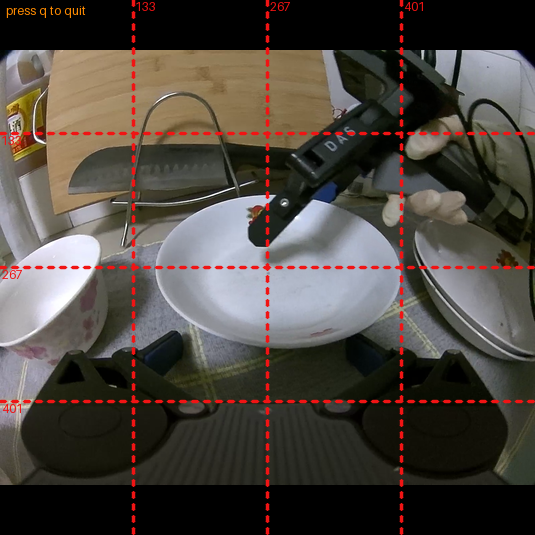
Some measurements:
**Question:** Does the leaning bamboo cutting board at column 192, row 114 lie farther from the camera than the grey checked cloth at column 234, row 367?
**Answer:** yes

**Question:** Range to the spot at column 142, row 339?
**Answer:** 149mm

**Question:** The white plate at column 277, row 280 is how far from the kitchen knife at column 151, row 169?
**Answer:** 166mm

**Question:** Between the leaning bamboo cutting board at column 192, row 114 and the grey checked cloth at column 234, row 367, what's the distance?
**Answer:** 243mm

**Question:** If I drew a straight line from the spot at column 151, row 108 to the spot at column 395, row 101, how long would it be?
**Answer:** 204mm

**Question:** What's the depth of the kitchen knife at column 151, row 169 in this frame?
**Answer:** 213mm

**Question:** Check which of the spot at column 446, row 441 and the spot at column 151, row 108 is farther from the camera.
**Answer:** the spot at column 151, row 108

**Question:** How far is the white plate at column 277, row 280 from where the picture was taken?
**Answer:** 190mm

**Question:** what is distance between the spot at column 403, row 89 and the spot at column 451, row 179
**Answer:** 73mm

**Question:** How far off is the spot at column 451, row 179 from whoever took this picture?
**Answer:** 135mm

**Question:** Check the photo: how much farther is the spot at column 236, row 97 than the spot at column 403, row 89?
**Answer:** 116mm

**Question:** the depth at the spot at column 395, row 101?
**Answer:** 113mm

